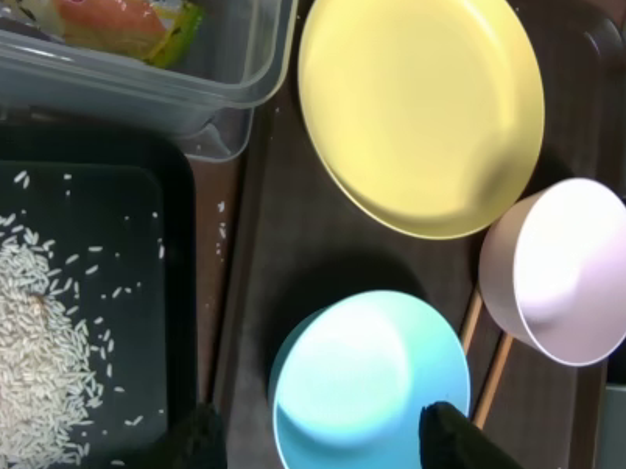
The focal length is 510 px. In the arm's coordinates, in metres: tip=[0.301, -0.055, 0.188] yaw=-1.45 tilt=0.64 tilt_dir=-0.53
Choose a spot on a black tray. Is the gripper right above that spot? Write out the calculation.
Black tray: pixel (133, 179)
Where the gripper would land: (167, 325)
Error right in the image ≈ -0.020 m
Error up in the image ≈ 0.077 m
Image right, in the arm's axes = (cos(yaw), sin(yaw)) = (cos(-1.45), sin(-1.45)) = (0.121, -0.993)
Image up, in the arm's axes = (-sin(yaw), cos(yaw)) = (0.993, 0.121)
Move = error right × image right + error up × image up = -0.020 × (0.121, -0.993) + 0.077 × (0.993, 0.121) = (0.074, 0.029) m
Goal = tip + move = (0.301, -0.055) + (0.074, 0.029) = (0.375, -0.026) m
Distance to move = √(0.074² + 0.029²) = 0.079 m
Lined up (within 0.02 m)? 0.079 ≥ 0.02, so no
